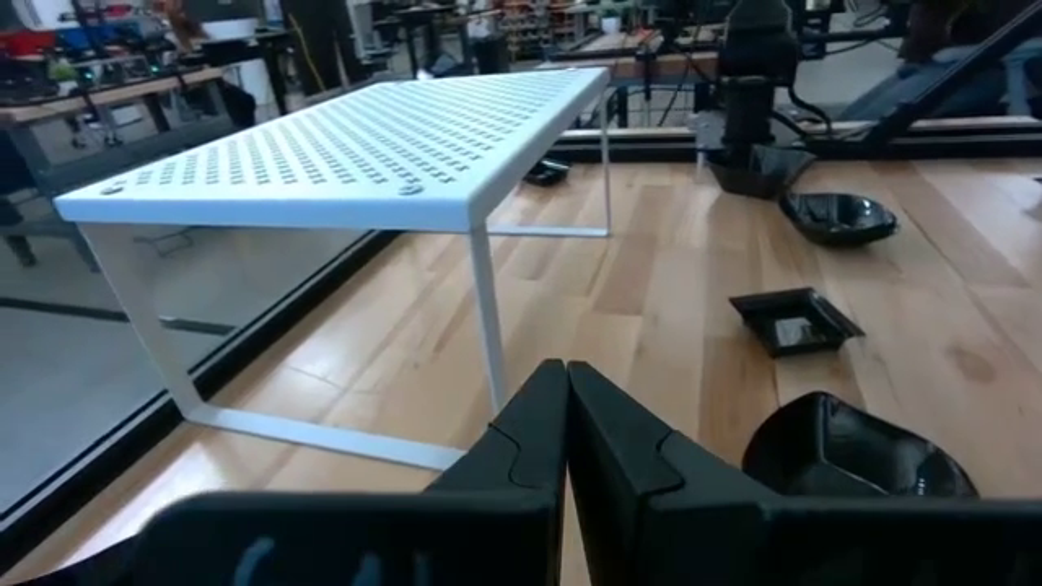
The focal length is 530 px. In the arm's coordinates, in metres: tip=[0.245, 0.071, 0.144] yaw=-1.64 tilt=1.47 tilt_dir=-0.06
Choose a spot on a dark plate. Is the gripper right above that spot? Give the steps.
Dark plate: pixel (855, 456)
Where the gripper would land: below the picture
Gap right in the picture ≈ 0.127 m
Gap up in the picture ≈ 0.092 m
Picture right, in the arm's axes = (cos(yaw), sin(yaw)) = (cos(-1.64), sin(-1.64)) = (-0.069, -0.998)
Picture up, in the arm's axes = (-sin(yaw), cos(yaw)) = (0.998, -0.069)
Move = gap right × picture right + gap up × picture up = 0.127 × (-0.069, -0.998) + 0.092 × (0.998, -0.069) = (0.083, -0.133) m
Target = tip + move = (0.245, 0.071) + (0.083, -0.133) = (0.328, -0.062) m
Length of the move = √(0.083² + (-0.133)²) = 0.157 m
Lined up (within 0.02 m)? 0.157 ≥ 0.02, so no
